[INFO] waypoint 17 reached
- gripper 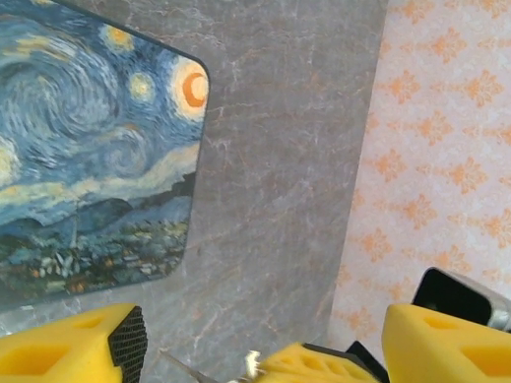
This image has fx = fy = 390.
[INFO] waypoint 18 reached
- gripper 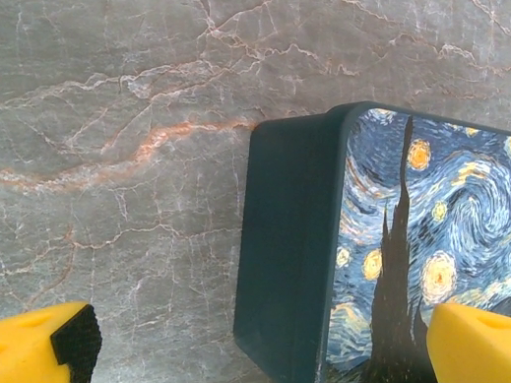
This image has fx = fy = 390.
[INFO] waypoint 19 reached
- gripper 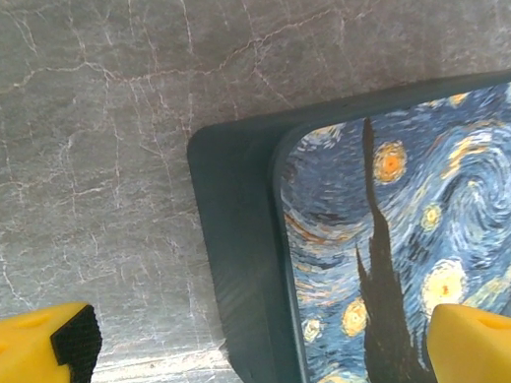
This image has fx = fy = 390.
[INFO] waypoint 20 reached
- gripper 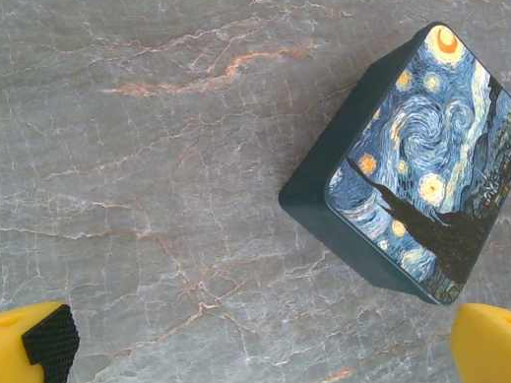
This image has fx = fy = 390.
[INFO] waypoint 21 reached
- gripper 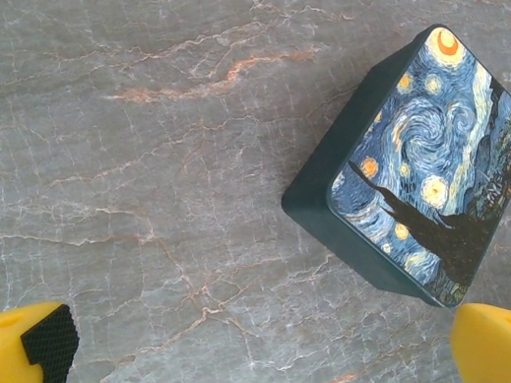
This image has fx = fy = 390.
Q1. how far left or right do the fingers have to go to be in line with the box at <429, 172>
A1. 0.115 meters to the right

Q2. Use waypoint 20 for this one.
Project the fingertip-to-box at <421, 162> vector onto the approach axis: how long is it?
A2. approximately 0.175 meters

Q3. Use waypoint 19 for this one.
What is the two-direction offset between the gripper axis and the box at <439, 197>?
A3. 0.058 meters to the right / 0.012 meters up

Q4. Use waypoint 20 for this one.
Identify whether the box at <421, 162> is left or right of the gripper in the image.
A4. right

